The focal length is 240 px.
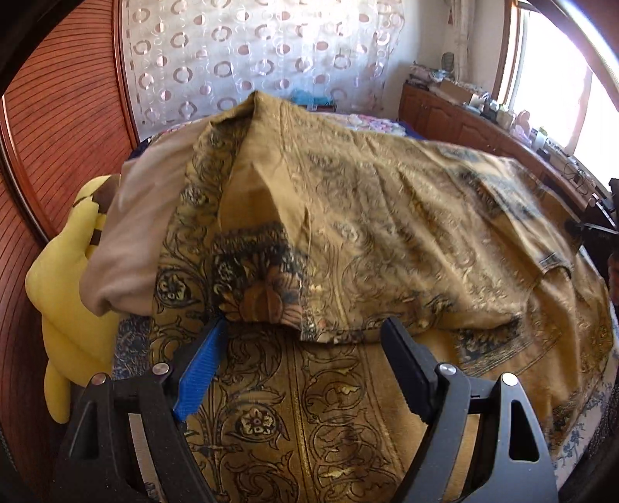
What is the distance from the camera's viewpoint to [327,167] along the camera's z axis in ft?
0.597

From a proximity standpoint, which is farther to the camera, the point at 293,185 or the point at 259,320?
the point at 293,185

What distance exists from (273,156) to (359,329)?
0.127 m

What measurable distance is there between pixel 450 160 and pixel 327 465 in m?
0.337

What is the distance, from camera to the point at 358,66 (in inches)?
55.48

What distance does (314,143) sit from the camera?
0.651ft

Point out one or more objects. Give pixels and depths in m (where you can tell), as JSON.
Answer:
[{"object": "mustard-gold garment", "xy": [348, 217], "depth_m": 0.159}, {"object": "yellow plush toy", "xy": [66, 294]}, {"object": "wooden wardrobe", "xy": [58, 136]}, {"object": "beige cloth", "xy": [135, 232], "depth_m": 0.131}]

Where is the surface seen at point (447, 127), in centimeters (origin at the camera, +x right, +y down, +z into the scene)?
(106.2, -97.8, 132.8)

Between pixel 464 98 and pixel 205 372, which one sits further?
pixel 464 98

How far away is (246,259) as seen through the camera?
0.366ft

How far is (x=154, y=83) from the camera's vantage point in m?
1.137

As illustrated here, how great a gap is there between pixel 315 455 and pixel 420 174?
25.0cm

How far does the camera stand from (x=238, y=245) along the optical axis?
11.5 cm

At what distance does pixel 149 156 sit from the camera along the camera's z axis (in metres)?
0.172

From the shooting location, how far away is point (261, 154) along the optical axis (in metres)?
0.153

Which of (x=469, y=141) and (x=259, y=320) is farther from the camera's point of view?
(x=469, y=141)

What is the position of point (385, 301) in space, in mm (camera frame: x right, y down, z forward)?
(45, 23, 126)

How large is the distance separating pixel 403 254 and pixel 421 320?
46 millimetres
